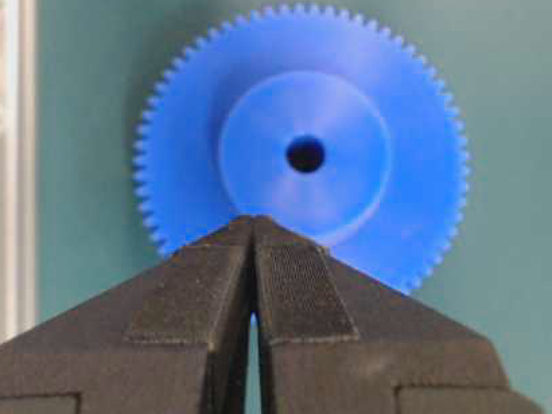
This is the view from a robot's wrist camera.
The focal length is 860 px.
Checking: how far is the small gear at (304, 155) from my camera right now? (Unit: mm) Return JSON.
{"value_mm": 265}
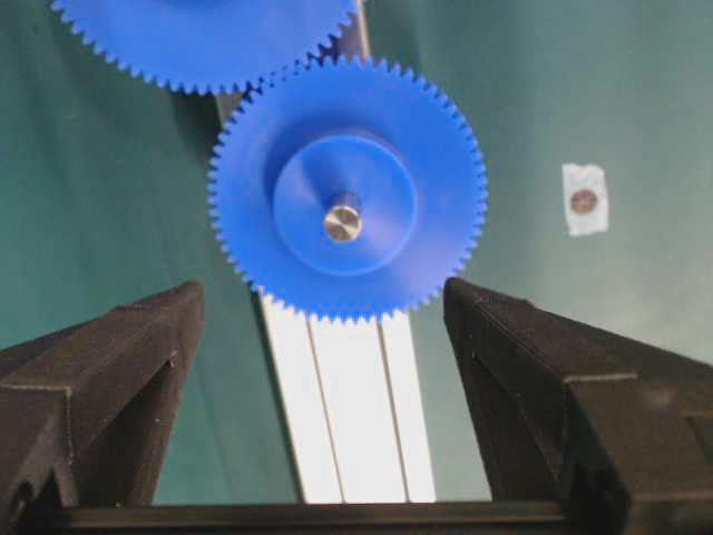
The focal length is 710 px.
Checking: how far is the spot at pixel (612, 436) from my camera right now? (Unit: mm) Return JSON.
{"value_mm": 88}
